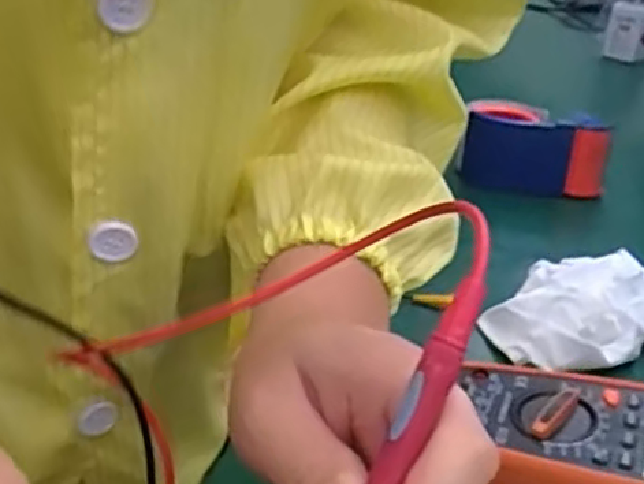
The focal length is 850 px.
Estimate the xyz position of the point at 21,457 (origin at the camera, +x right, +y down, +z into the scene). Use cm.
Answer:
(-15.1, 10.8, 42.5)

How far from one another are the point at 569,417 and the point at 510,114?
0.428m

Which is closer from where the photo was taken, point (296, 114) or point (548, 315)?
point (296, 114)

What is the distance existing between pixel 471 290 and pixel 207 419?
28.3 centimetres

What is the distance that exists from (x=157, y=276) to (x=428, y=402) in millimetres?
179

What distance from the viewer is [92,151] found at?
1.074ft

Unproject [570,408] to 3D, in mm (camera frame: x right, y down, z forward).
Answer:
(140, 94, 485)

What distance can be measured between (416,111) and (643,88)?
3.072 feet

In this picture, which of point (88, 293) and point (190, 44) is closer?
point (190, 44)

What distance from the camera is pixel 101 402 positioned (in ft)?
1.362

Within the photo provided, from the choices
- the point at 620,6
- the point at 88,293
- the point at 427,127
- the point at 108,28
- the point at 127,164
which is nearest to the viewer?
the point at 108,28

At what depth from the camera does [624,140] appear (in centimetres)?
126.7

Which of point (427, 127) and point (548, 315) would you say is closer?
point (427, 127)

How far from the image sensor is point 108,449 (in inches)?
17.10

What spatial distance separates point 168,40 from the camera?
311mm

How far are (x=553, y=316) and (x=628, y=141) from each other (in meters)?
0.755

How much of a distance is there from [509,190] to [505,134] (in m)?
0.057

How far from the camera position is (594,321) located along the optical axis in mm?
591

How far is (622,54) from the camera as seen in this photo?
1.234m

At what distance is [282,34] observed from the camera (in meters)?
0.336

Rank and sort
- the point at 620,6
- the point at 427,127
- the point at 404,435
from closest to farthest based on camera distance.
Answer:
the point at 404,435
the point at 427,127
the point at 620,6

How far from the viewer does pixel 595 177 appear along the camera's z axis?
0.819m

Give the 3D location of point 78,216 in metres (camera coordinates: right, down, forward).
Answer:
(-0.099, -0.010, 0.344)
